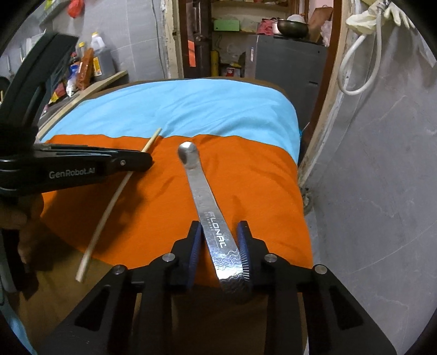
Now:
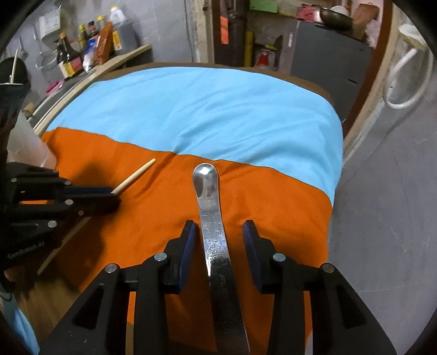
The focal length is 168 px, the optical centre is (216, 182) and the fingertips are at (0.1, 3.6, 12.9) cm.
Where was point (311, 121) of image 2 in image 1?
[265, 104]
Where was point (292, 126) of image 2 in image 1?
[250, 109]
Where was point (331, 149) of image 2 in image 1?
[285, 122]
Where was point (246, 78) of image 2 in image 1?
[212, 83]
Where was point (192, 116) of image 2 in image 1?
[173, 112]
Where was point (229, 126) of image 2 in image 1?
[201, 115]
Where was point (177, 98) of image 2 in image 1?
[159, 102]
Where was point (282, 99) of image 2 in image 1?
[242, 94]
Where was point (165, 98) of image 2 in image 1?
[148, 103]
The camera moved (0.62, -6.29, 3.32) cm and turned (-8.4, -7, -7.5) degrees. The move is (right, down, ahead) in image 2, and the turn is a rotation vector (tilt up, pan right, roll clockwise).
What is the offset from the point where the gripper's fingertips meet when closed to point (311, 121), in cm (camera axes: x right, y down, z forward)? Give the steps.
Match in image 1: (265, 104)
Lens distortion: significant, but it mostly cancels in the depth
Without the rotation = (265, 104) rotated by (8.4, 7, 7.5) degrees = (307, 76)
Parallax in y = 76 - 121 = -45 px
Pixels from centre = 76 - 182 = -106 px
Depth = (focal length * move down - pixels from centre * move ahead) / parallax = (168 * (-6.29) - (-106) * 3.32) / (-45) = (-1056.72 - (-351.92)) / (-45) = -704.8 / (-45) = 15.7 cm
Right of the camera ≈ 10.6 cm
Down from the camera ≈ -6.8 cm
From the fingertips = (right, down, depth) - fingertips = (10.6, -6.8, 15.7) - (0.1, 3.6, 12.9) = (10.5, -10.4, 2.8) cm
Between the fingers? no
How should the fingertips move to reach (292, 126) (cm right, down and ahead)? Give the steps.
Match in image 1: (250, 109)
Lens distortion: significant, but it mostly cancels in the depth
Without the rotation = (250, 109) rotated by (8.4, 7, 7.5) degrees = (288, 81)
Parallax in y = 81 - 126 = -45 px
Pixels from centre = 81 - 182 = -101 px
Depth = (focal length * move down - pixels from centre * move ahead) / parallax = (168 * (-6.29) - (-101) * 3.32) / (-45) = (-1056.72 - (-335.32)) / (-45) = -721.4 / (-45) = 16.0 cm
Right of the camera ≈ 8.0 cm
Down from the camera ≈ -6.0 cm
From the fingertips = (right, down, depth) - fingertips = (8.0, -6.0, 16.0) - (0.1, 3.6, 12.9) = (7.9, -9.6, 3.1) cm
Between the fingers? no
